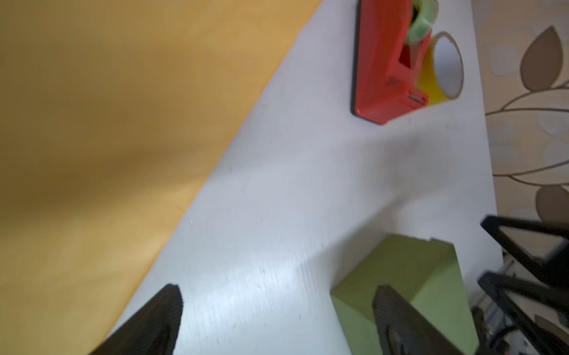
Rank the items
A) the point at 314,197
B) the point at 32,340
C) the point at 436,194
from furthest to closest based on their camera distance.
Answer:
the point at 436,194
the point at 314,197
the point at 32,340

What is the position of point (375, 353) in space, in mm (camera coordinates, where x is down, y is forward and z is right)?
(165, 225, 91)

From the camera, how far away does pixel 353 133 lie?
28.1 cm

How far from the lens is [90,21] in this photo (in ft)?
0.496

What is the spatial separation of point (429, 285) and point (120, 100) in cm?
32.0

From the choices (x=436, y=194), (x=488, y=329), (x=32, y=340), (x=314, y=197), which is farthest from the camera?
(x=488, y=329)

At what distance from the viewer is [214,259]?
193 mm

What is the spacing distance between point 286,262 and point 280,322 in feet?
0.180

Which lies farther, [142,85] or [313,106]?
[313,106]

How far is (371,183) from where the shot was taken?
0.975ft

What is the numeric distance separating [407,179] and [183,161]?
12.38 inches

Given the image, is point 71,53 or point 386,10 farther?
point 386,10

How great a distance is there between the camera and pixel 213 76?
194 millimetres

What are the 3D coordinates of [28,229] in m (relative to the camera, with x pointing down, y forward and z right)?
(0.030, 0.135, -0.162)

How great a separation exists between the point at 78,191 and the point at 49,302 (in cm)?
6.8

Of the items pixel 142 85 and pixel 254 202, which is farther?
pixel 254 202

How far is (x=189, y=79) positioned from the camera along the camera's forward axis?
0.604 feet

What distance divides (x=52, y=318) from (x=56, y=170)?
9.0cm

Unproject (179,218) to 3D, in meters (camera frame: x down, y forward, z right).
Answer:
(0.031, 0.179, -0.087)

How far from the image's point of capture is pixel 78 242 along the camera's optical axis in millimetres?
147

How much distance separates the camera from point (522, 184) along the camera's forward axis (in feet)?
1.691

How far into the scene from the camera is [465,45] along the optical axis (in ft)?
1.472
